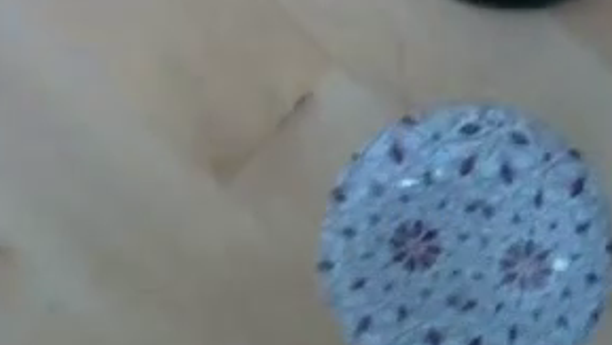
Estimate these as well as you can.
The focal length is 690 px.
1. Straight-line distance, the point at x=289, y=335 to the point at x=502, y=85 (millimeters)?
I'd say 84 mm.
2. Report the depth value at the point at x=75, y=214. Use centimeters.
18.6 cm from the camera.
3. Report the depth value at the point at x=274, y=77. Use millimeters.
It's 180 mm away.
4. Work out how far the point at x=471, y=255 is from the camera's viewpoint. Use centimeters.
That's 13.0 cm.
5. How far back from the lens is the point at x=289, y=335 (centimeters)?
The point at x=289, y=335 sits about 17.5 cm away.
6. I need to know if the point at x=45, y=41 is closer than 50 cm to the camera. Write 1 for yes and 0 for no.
1
